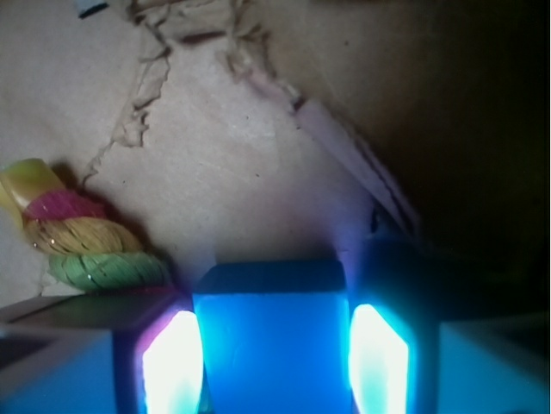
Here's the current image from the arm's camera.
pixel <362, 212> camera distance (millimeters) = 82
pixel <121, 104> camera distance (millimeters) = 82
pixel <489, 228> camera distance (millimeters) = 78
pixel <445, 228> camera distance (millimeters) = 80
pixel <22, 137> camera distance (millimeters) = 88
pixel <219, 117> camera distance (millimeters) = 80
